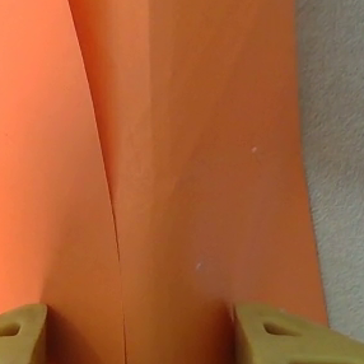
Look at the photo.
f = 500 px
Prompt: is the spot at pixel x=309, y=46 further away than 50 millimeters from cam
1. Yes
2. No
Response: 1

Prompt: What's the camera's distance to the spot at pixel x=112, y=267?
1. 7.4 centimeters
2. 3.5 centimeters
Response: 1

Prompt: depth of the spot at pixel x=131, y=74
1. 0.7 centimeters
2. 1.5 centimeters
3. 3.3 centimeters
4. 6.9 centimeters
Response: 4

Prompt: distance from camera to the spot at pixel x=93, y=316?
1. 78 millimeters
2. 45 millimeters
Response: 1

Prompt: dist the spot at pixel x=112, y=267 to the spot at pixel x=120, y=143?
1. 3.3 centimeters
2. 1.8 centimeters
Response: 2

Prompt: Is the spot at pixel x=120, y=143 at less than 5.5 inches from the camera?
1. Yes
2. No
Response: 1

